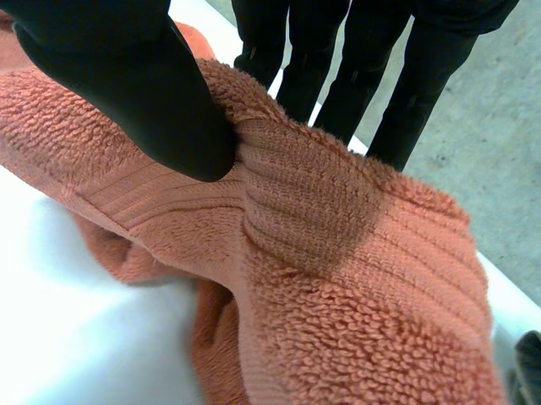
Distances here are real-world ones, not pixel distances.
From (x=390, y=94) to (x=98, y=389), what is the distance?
633mm

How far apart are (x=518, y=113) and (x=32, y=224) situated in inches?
25.24

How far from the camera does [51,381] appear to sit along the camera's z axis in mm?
160

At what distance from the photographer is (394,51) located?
60.7 centimetres

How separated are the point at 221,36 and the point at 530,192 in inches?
25.04

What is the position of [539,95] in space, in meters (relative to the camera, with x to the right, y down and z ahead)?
(0.410, -0.157, 0.498)

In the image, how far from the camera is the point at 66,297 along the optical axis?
18.8 cm

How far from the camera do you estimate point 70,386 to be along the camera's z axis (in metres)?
0.162

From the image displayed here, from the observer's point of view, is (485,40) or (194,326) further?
(485,40)

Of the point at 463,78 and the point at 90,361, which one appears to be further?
the point at 463,78

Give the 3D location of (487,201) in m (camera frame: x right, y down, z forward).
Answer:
(0.376, 0.003, 0.565)

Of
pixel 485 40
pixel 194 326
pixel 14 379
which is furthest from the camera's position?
pixel 485 40

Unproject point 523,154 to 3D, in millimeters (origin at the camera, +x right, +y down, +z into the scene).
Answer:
(406, -71, 523)

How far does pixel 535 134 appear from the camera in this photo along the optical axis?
509mm

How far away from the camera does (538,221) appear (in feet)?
1.732

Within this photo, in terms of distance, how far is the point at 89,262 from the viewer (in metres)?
0.208

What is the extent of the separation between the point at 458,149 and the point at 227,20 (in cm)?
61.3

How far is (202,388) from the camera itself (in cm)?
18.8

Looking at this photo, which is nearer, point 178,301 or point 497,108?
point 178,301

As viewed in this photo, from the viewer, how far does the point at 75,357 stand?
17.1 cm

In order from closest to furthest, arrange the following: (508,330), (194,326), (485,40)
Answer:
1. (194,326)
2. (508,330)
3. (485,40)

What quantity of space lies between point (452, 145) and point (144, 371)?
59.1 centimetres

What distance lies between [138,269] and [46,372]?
0.222 ft
